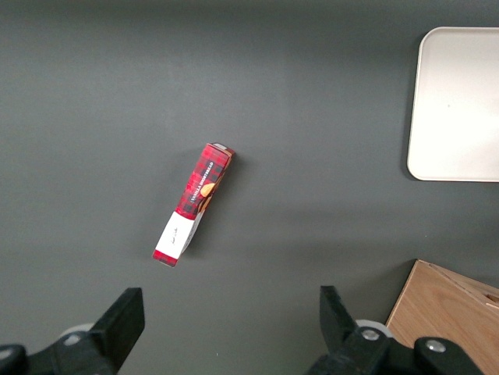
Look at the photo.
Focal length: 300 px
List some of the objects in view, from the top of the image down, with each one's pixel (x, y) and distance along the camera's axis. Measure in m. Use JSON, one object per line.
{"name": "white tray", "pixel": [454, 136], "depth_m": 0.552}
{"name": "red and white box", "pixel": [214, 159], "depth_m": 0.468}

